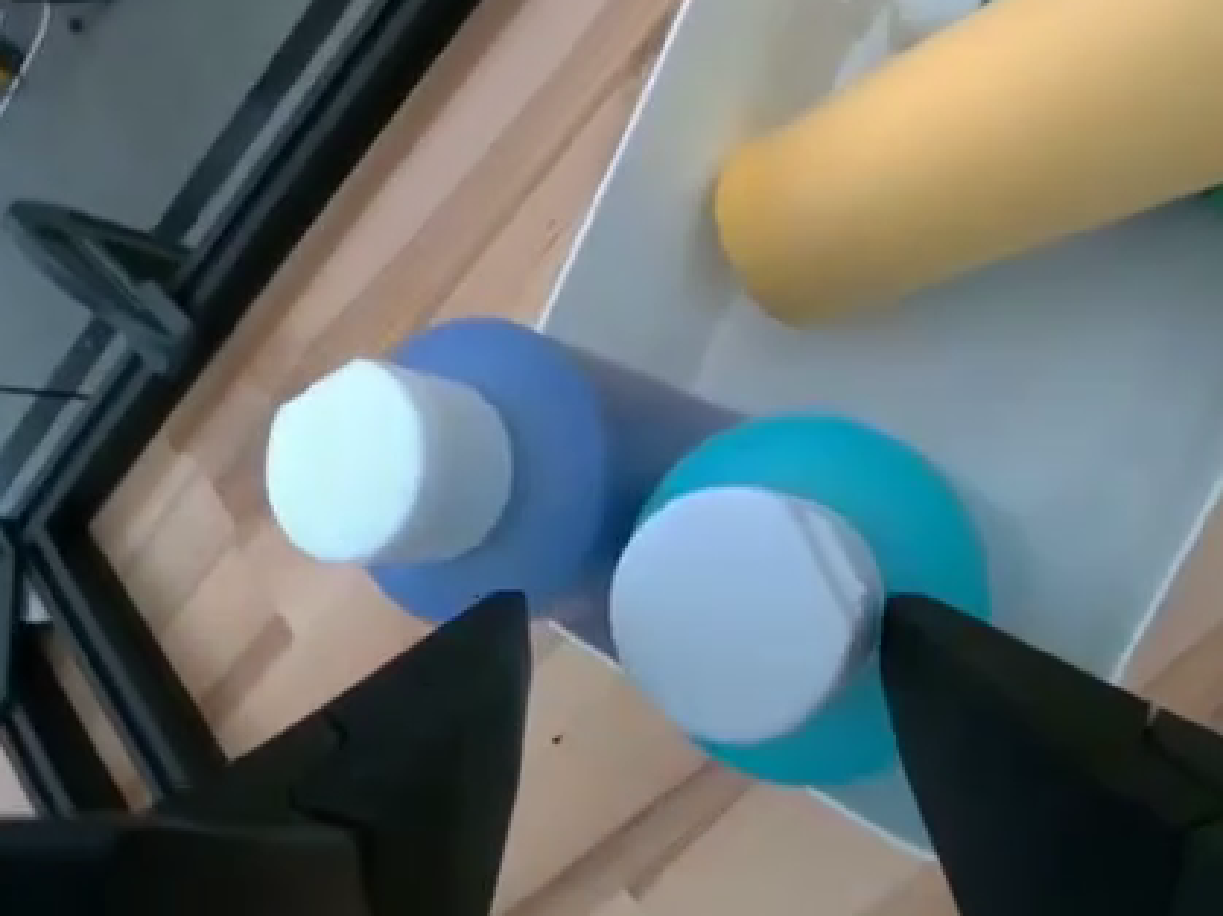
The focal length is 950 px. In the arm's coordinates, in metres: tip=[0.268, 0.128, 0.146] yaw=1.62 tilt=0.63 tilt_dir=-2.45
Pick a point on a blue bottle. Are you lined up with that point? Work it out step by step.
Blue bottle: pixel (532, 471)
Going straight down, the gripper lands at: (714, 642)
Gap right in the picture ≈ -0.032 m
Gap up in the picture ≈ 0.024 m
Picture right, in the arm's axes = (cos(yaw), sin(yaw)) = (cos(1.62), sin(1.62)) = (-0.049, 0.999)
Picture up, in the arm's axes = (-sin(yaw), cos(yaw)) = (-0.999, -0.049)
Move = gap right × picture right + gap up × picture up = -0.032 × (-0.049, 0.999) + 0.024 × (-0.999, -0.049) = (-0.022, -0.033) m
Goal = tip + move = (0.268, 0.128) + (-0.022, -0.033) = (0.246, 0.095) m
Length of the move = √((-0.022)² + (-0.033)²) = 0.040 m
Lined up (within 0.02 m)? 0.040 ≥ 0.02, so no
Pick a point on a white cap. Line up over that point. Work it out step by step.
White cap: pixel (742, 614)
Going straight down, the gripper lands at: (714, 642)
Gap right in the picture ≈ 0.007 m
Gap up in the picture ≈ 0.003 m
Picture right, in the arm's axes = (cos(yaw), sin(yaw)) = (cos(1.62), sin(1.62)) = (-0.049, 0.999)
Picture up, in the arm's axes = (-sin(yaw), cos(yaw)) = (-0.999, -0.049)
Move = gap right × picture right + gap up × picture up = 0.007 × (-0.049, 0.999) + 0.003 × (-0.999, -0.049) = (-0.003, 0.007) m
Goal = tip + move = (0.268, 0.128) + (-0.003, 0.007) = (0.265, 0.135) m
Length of the move = √((-0.003)² + 0.007²) = 0.008 m
Lined up to begin with (within 0.02 m)? 0.008 < 0.02, so yes
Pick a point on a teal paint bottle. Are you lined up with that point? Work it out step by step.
Teal paint bottle: pixel (926, 541)
Going straight down, the gripper lands at: (714, 642)
Gap right in the picture ≈ 0.023 m
Gap up in the picture ≈ 0.012 m
Picture right, in the arm's axes = (cos(yaw), sin(yaw)) = (cos(1.62), sin(1.62)) = (-0.049, 0.999)
Picture up, in the arm's axes = (-sin(yaw), cos(yaw)) = (-0.999, -0.049)
Move = gap right × picture right + gap up × picture up = 0.023 × (-0.049, 0.999) + 0.012 × (-0.999, -0.049) = (-0.013, 0.022) m
Goal = tip + move = (0.268, 0.128) + (-0.013, 0.022) = (0.255, 0.150) m
Length of the move = √((-0.013)² + 0.022²) = 0.026 m
Lined up (within 0.02 m)? 0.026 ≥ 0.02, so no
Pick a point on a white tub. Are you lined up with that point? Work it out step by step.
White tub: pixel (1148, 444)
Going straight down, the gripper lands at: (714, 642)
Gap right in the picture ≈ 0.061 m
Gap up in the picture ≈ 0.044 m
Picture right, in the arm's axes = (cos(yaw), sin(yaw)) = (cos(1.62), sin(1.62)) = (-0.049, 0.999)
Picture up, in the arm's axes = (-sin(yaw), cos(yaw)) = (-0.999, -0.049)
Move = gap right × picture right + gap up × picture up = 0.061 × (-0.049, 0.999) + 0.044 × (-0.999, -0.049) = (-0.047, 0.059) m
Goal = tip + move = (0.268, 0.128) + (-0.047, 0.059) = (0.221, 0.187) m
Length of the move = √((-0.047)² + 0.059²) = 0.075 m
Lined up (within 0.02 m)? 0.075 ≥ 0.02, so no
